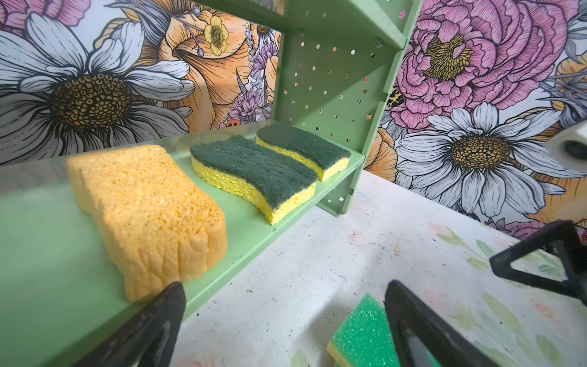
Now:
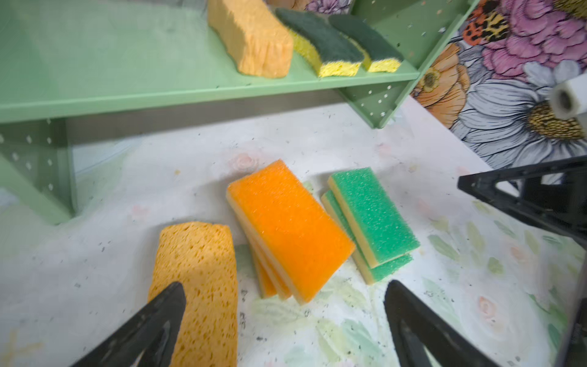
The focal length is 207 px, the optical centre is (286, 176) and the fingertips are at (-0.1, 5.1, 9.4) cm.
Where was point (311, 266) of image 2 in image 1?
out of view
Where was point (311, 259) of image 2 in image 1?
out of view
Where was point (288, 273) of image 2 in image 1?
out of view
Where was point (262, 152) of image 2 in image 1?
[217, 336]
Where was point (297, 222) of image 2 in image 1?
out of view
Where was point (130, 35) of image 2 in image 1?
out of view
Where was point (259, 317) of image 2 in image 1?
out of view
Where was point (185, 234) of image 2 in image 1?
out of view
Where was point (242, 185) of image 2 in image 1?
out of view
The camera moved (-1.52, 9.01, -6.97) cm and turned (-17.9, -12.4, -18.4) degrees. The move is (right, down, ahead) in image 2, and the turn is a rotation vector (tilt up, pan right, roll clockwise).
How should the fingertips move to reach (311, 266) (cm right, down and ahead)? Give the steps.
In image 1: out of view, so can't triangulate
Depth by eye ≈ 17.1 cm
Right of the camera ≈ 2.1 cm
Down from the camera ≈ 6.9 cm
From the fingertips = (right, down, depth) - fingertips = (2.1, 6.9, 17.1) - (-0.1, 5.1, 9.4) = (2.2, 1.8, 7.7) cm
Between the fingers? no
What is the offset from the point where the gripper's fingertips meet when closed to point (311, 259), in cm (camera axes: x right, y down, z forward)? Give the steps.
In image 1: out of view, so can't triangulate
Depth by eye ≈ 17.5 cm
Right of the camera ≈ 2.2 cm
Down from the camera ≈ 6.6 cm
From the fingertips = (right, down, depth) - fingertips = (2.2, 6.6, 17.5) - (-0.1, 5.1, 9.4) = (2.3, 1.5, 8.1) cm
Between the fingers? no
